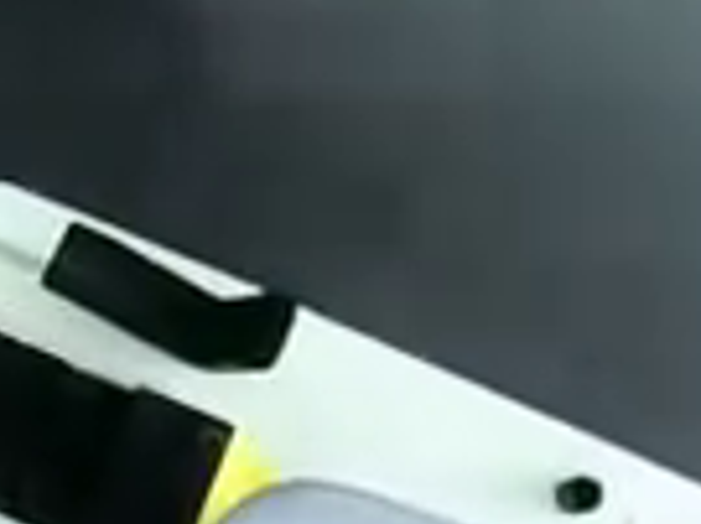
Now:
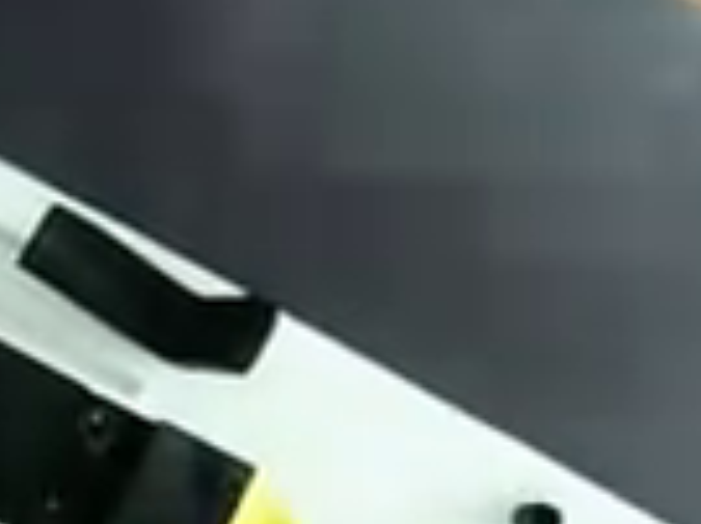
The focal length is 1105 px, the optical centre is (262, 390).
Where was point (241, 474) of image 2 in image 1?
[220, 431]
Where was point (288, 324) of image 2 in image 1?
[308, 319]
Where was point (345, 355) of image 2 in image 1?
[369, 345]
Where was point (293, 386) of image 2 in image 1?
[317, 378]
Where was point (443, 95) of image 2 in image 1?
[447, 86]
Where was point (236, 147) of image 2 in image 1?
[247, 155]
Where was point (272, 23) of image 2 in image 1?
[272, 31]
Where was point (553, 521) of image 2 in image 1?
[595, 495]
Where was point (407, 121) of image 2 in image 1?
[413, 115]
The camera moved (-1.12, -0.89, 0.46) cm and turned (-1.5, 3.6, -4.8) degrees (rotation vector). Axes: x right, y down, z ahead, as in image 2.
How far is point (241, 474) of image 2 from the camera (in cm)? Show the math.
Match in image 1: (220, 431)
Lens distortion: small
With the camera's turn undone = (220, 431) rotated by (1.5, -3.6, 4.8) degrees = (148, 396)
Disparity in x = 148 − 241 = -93 px
Pixels from centre = 148 − 262 = -114 px
Depth = (focal length × move right − pixels from centre × move ahead) / disparity = (1105 × (-1.12) − (-114) × 0.46) / (-93) = (-1237.6 − (-52.44)) / (-93) = -1185.16 / (-93) = 12.7 cm
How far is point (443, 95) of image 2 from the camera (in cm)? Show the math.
Match in image 1: (447, 86)
Lens distortion: too large to triangulate
Estimated depth ≈ 34.5 cm
